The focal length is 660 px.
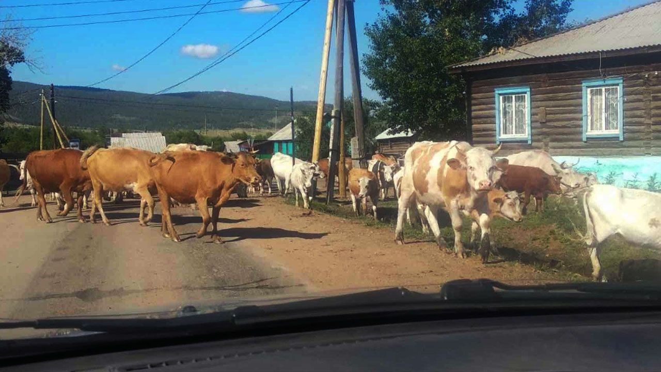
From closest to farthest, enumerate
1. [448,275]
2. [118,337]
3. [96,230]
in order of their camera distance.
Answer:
[118,337], [448,275], [96,230]

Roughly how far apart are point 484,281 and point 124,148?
14.7 metres

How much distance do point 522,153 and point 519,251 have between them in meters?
7.40

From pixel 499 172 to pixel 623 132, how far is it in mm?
10070

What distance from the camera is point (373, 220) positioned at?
16.3 meters

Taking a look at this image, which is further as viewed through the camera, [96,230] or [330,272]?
[96,230]

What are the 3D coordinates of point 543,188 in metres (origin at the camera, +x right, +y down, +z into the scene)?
(5.27, 0.07, 16.31)

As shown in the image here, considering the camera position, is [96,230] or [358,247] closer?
[358,247]

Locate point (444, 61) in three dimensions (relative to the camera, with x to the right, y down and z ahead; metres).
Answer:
(5.52, -6.02, 31.88)

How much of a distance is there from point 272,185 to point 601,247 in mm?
26107

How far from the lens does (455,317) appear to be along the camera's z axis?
3.44 m

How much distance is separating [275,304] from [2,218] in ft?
56.7

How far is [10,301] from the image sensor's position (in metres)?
7.80

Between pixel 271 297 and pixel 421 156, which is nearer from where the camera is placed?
pixel 271 297

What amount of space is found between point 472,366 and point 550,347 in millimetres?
490

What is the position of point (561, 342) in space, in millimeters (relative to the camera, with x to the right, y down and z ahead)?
(1029, 697, 2934)

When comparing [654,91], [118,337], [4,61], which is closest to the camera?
[118,337]

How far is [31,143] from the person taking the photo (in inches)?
2707

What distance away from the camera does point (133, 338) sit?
2838mm

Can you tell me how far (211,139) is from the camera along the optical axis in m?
78.2

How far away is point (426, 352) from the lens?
2.75 m

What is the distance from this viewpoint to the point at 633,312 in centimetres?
367

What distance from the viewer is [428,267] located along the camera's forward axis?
9.87 meters
